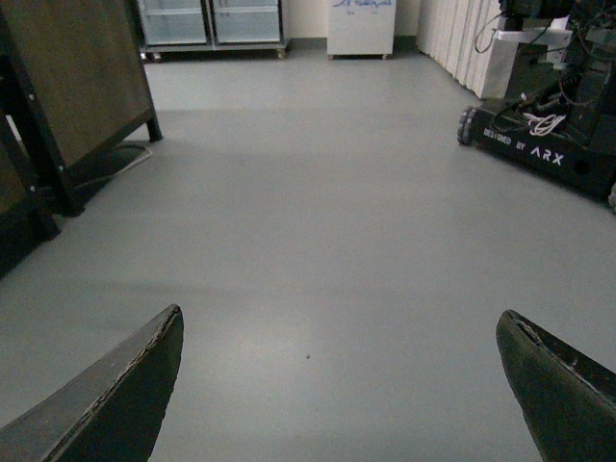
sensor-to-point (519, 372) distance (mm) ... 90
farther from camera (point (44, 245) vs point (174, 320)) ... point (44, 245)
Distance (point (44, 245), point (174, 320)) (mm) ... 1127
